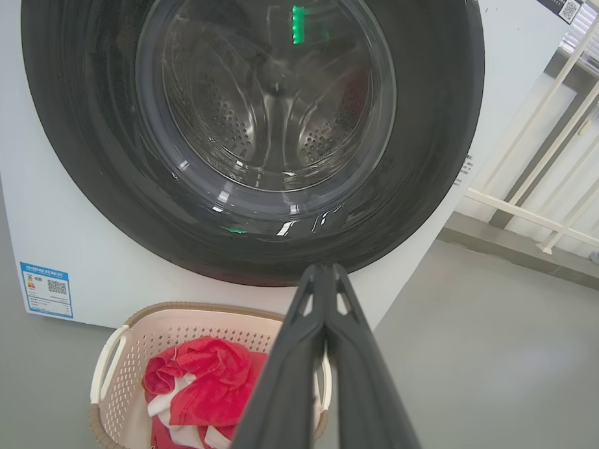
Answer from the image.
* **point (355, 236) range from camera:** 46.7 cm.
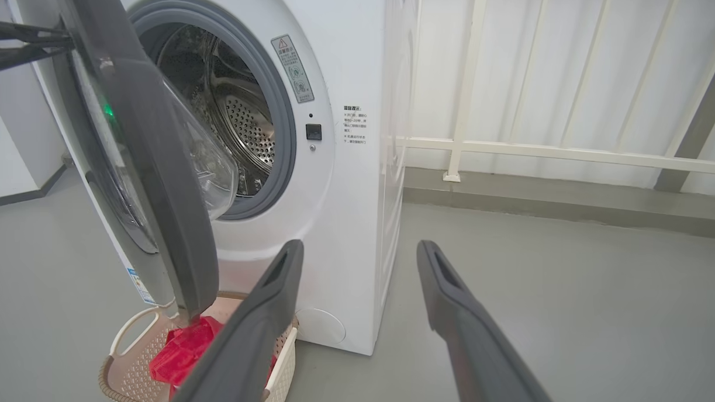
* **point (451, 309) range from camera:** 7.8 cm.
